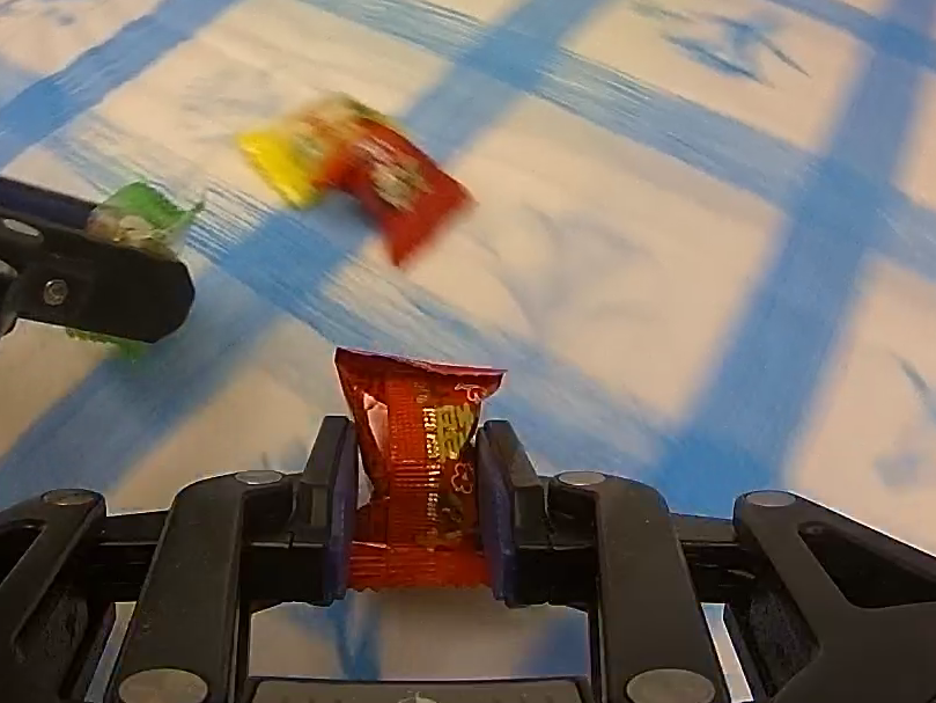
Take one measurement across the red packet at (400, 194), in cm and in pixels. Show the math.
Real span ~ 3.3 cm
Edge pixels: (350, 140), (435, 232)
Apparent span = sqrt((435 - 350)**2 + (232 - 140)**2) = 125 px
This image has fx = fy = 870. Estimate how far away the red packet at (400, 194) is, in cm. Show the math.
Distance = focal length * real span / apparent span = 870 * 3.3 / 125 = 23.0 cm
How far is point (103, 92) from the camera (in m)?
0.278
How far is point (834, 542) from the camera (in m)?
0.078
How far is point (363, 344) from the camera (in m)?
0.205
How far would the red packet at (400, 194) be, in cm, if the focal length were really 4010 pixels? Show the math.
Distance = focal length * real span / apparent span = 4010 * 3.3 / 125 = 105.9 cm
